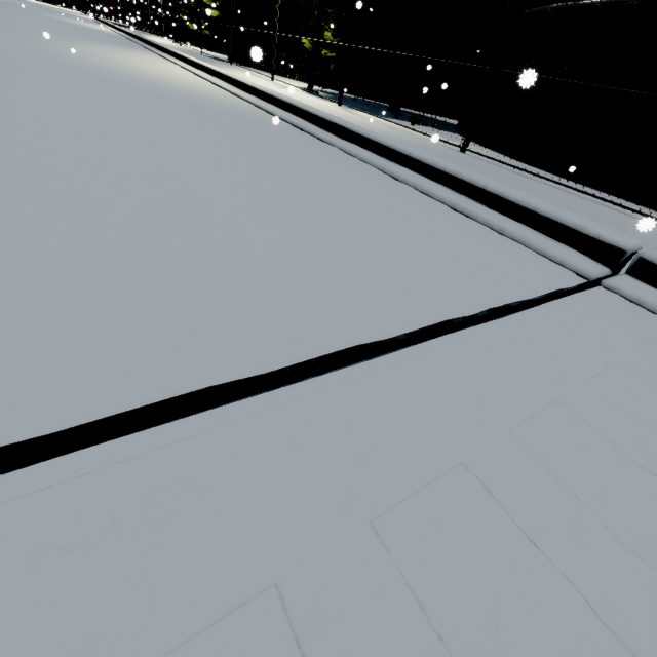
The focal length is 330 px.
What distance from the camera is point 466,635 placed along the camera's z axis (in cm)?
76

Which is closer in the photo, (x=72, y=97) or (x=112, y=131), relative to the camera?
(x=112, y=131)

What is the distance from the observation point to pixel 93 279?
149cm

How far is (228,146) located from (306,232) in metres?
2.35

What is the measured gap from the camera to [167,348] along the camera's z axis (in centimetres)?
125

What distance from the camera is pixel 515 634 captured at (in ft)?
2.56

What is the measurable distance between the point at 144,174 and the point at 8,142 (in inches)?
40.9

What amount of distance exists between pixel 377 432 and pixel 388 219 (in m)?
2.34

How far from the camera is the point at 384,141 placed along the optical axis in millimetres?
4883

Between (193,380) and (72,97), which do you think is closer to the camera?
(193,380)

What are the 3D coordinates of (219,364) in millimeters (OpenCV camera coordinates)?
(-413, 138, 1241)

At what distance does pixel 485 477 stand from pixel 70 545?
1.16 metres

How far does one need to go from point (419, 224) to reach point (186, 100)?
5533mm

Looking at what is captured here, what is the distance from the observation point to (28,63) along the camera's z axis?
567 centimetres

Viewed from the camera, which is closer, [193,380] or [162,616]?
[162,616]

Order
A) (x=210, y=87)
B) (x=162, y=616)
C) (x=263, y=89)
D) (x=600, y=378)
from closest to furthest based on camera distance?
1. (x=162, y=616)
2. (x=600, y=378)
3. (x=263, y=89)
4. (x=210, y=87)

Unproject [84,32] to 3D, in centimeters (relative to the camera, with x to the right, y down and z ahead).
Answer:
(-1146, -1392, 1544)

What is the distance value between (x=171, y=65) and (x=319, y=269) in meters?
13.5

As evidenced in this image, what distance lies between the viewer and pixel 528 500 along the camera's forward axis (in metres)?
1.07

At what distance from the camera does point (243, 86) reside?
8398 millimetres

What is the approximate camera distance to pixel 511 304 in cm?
261

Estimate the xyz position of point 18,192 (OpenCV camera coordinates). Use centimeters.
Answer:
(-187, -82, 199)

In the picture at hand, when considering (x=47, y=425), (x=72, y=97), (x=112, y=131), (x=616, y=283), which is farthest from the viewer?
(x=72, y=97)
